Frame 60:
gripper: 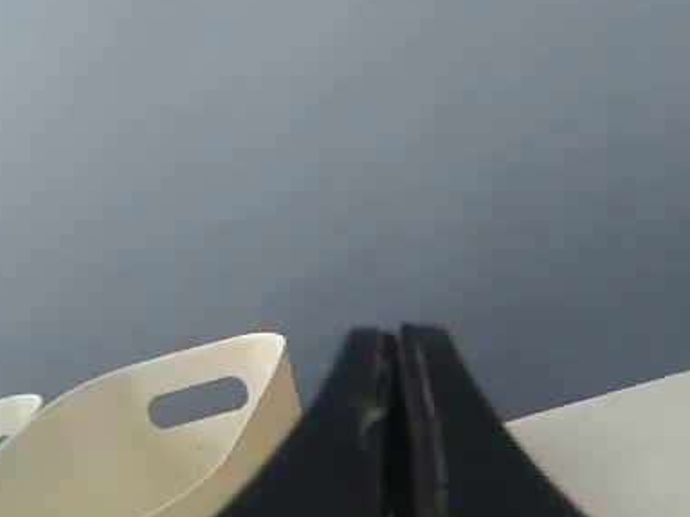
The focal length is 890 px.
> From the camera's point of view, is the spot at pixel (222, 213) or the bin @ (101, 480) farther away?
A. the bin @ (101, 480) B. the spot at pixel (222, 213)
B. the spot at pixel (222, 213)
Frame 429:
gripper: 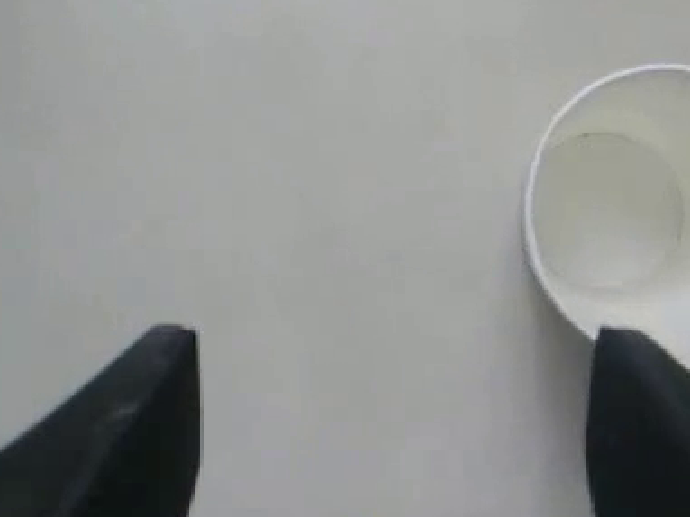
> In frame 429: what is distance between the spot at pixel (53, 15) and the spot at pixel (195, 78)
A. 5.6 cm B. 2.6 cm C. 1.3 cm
A. 5.6 cm
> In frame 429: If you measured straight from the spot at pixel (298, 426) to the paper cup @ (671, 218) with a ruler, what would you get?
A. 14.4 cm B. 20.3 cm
A. 14.4 cm
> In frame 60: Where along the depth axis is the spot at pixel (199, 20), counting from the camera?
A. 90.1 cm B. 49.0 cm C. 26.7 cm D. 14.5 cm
A. 90.1 cm
